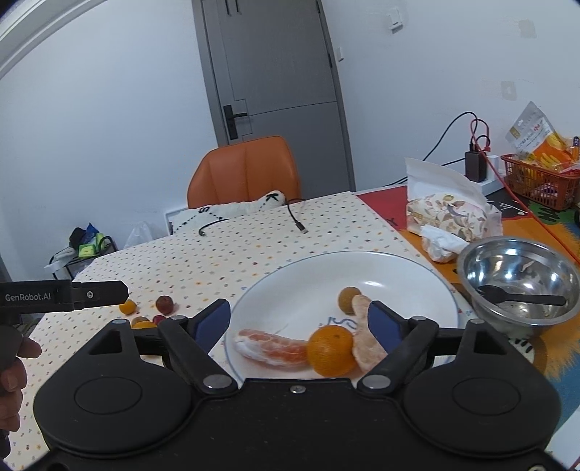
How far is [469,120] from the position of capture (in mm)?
682

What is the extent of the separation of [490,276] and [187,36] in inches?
78.21

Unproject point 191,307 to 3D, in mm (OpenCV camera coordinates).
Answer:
(-142, 91, 333)

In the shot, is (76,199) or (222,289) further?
(76,199)

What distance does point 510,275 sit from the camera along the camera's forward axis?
0.23m

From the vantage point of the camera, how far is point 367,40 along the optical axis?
1082 millimetres

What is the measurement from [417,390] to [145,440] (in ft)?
0.19

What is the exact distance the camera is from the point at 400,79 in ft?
3.19

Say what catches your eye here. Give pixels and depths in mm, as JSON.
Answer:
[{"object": "plate", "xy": [416, 268], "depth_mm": 256}, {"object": "peeled segment", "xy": [366, 344], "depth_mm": 183}]

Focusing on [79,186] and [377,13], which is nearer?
[377,13]

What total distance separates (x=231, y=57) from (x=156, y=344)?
6.097 feet

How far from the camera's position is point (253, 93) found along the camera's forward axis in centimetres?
156.1

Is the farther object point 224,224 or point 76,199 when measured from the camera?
point 76,199

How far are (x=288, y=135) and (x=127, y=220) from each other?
1306 mm

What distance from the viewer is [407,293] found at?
0.25m

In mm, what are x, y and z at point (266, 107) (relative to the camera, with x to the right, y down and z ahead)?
(-206, -857, 1615)

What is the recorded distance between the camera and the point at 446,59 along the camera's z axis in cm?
66.4

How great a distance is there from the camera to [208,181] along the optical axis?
102.6 cm
